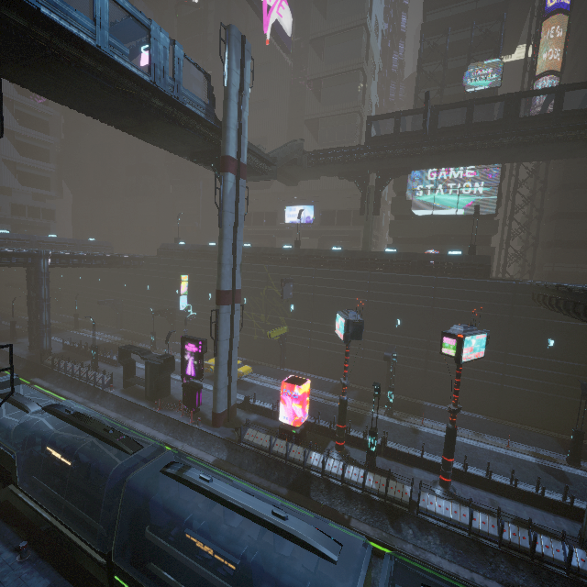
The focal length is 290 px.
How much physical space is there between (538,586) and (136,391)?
2863 centimetres

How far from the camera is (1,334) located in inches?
1609

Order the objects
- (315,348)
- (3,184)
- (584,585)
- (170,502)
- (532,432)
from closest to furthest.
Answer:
(170,502), (584,585), (532,432), (315,348), (3,184)

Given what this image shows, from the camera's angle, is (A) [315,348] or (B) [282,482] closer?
(B) [282,482]

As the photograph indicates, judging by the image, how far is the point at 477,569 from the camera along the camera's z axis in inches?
522

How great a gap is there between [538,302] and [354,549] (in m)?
20.9

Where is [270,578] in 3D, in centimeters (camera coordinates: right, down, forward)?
(-65, 794, 819)

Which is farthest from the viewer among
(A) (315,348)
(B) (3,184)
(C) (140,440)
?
(B) (3,184)

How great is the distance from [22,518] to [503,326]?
34030 millimetres

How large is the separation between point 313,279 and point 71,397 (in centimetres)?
2488

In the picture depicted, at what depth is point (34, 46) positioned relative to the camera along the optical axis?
1144 centimetres

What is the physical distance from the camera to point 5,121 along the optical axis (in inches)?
2299

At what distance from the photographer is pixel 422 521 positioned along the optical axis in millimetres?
14812

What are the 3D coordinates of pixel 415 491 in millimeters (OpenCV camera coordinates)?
(6884, 11196, 16625)

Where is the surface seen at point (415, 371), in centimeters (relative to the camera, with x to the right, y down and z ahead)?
(1177, 745, 2822)

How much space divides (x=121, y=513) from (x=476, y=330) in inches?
697

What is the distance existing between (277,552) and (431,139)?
30.8 metres

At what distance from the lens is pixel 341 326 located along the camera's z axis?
18.2 m

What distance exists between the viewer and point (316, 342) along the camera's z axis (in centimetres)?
3262

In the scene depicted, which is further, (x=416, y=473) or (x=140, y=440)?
(x=140, y=440)

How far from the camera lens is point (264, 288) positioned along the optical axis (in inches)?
1389

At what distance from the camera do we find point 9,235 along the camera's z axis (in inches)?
1633

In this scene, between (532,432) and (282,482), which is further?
(532,432)
